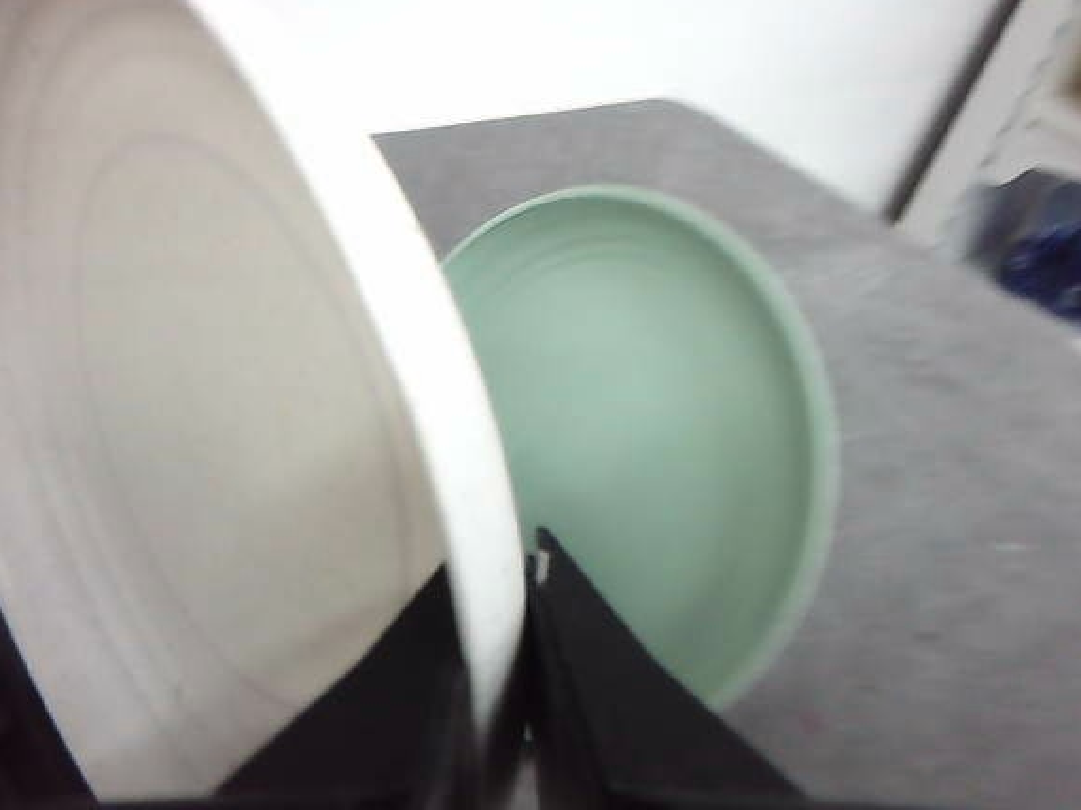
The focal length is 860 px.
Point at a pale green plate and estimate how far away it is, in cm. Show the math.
Location: (659, 392)
Edge pixels: (596, 187), (742, 688)
Span in pixels = √((742 - 596)² + (688 - 187)²) = 522 px
Physical span ≈ 18.5 cm
Distance = focal length · physical span / span in pixels = 860 · 18.5 / 522 = 30.5 cm
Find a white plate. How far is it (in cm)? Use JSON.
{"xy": [205, 392], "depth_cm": 17.0}
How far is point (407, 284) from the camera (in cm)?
8.9
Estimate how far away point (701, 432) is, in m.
0.32
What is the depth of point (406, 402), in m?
0.09
